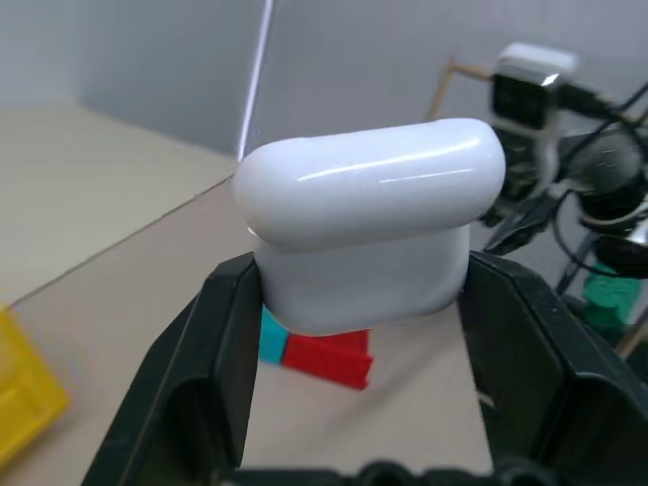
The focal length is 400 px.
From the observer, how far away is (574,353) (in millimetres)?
61

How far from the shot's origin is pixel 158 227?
0.445 m

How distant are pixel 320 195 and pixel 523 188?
0.906 ft

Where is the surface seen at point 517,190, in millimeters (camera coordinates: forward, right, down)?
(303, 147, -41)

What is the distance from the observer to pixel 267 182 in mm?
74

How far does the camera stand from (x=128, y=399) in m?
0.062

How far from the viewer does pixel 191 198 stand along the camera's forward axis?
20.73 inches

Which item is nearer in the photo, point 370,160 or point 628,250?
point 370,160

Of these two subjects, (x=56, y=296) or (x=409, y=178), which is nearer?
(x=409, y=178)

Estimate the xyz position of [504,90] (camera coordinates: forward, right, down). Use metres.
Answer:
(0.262, 0.119, -0.102)

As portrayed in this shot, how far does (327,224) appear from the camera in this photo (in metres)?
0.076

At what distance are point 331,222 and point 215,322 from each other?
28 mm

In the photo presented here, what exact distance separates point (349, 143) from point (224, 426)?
5.6cm

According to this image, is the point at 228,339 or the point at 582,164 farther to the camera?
the point at 582,164

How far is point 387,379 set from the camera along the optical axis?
0.326m

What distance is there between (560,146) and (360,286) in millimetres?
283

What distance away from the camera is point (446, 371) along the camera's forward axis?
1.148 feet

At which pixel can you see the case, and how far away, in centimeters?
(369, 218), 7.7 centimeters
